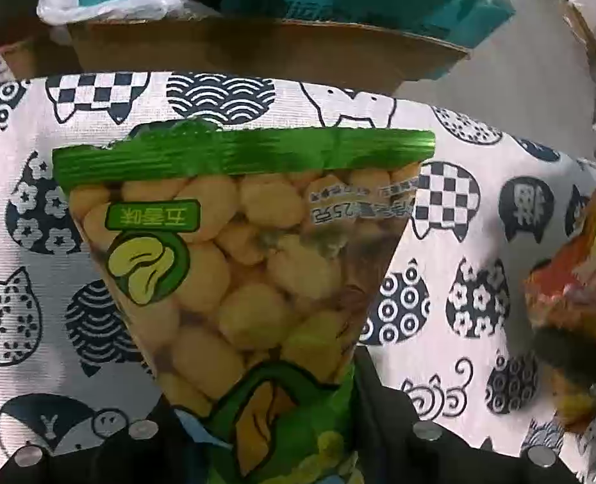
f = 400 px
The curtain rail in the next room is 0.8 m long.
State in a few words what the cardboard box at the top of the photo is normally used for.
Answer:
Storing or shipping things.
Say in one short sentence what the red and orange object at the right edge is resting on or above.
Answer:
It is on or just above the white cloth with dark cat patterns.
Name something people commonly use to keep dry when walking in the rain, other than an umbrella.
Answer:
A raincoat.
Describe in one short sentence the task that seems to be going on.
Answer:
A gripper seems to be picking up or holding a snack packet over a patterned cloth.
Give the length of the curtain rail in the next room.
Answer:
0.8 m
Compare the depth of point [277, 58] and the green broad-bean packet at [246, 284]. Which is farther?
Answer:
point [277, 58]
